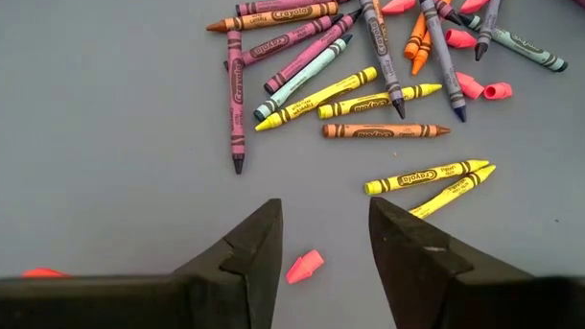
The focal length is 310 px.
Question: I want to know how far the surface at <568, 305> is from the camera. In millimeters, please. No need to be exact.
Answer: roughly 35mm

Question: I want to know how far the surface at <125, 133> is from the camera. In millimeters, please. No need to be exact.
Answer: roughly 197mm

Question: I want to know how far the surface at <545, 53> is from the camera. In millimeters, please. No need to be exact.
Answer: roughly 233mm

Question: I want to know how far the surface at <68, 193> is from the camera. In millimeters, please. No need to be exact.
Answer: roughly 189mm

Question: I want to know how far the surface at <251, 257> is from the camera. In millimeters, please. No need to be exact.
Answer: roughly 67mm

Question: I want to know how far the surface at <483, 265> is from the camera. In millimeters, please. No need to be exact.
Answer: roughly 61mm

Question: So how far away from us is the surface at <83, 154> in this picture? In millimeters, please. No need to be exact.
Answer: roughly 193mm

